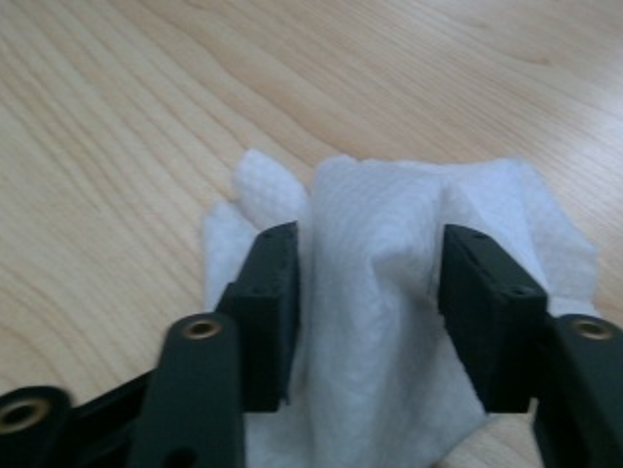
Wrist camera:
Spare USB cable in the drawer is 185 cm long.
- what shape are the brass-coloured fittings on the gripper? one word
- Round
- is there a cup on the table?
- No, there's no cup in view.
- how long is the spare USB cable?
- The spare USB cable is 185 cm long.
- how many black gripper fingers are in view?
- Two fingers
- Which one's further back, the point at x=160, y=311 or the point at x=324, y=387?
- My answer is the point at x=160, y=311.
